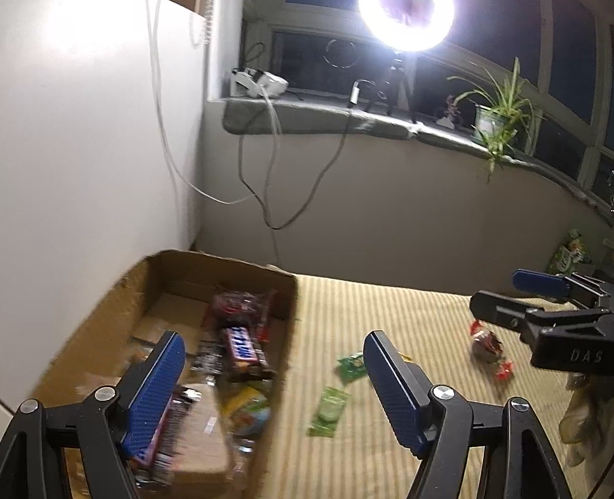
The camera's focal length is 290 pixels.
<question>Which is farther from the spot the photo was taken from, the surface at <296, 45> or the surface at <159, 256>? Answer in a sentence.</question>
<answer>Of the pair the surface at <296, 45> and the surface at <159, 256>, the one farther out is the surface at <296, 45>.</answer>
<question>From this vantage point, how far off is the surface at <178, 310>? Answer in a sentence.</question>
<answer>The distance from the camera to the surface at <178, 310> comes out to 29.3 centimeters.</answer>
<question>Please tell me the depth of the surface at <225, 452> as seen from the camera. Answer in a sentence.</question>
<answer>The camera sees the surface at <225, 452> at a depth of 15.2 centimeters.</answer>
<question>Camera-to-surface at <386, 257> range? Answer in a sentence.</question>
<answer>The distance from the camera to the surface at <386, 257> is 75.9 centimeters.</answer>
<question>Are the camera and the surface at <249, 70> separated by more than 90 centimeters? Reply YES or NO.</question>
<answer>NO</answer>
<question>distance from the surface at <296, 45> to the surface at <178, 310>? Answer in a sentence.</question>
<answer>distance from the surface at <296, 45> to the surface at <178, 310> is roughly 133.9 centimeters</answer>
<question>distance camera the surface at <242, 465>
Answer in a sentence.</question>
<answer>The depth of the surface at <242, 465> is 15.7 centimeters.</answer>
